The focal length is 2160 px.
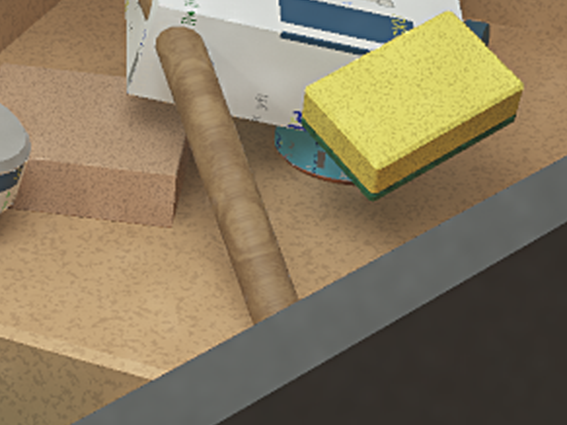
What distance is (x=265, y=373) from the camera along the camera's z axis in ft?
1.537

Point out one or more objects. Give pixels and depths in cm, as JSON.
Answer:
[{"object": "box", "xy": [94, 147], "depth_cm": 113.5}]

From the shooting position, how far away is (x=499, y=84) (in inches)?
42.92

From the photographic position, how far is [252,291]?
1.038 meters

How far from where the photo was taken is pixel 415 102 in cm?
108.1

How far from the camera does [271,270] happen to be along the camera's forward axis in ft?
3.410

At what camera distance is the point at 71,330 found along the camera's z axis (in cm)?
103.6

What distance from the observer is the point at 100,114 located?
1.170m

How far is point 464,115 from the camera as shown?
1.078 m
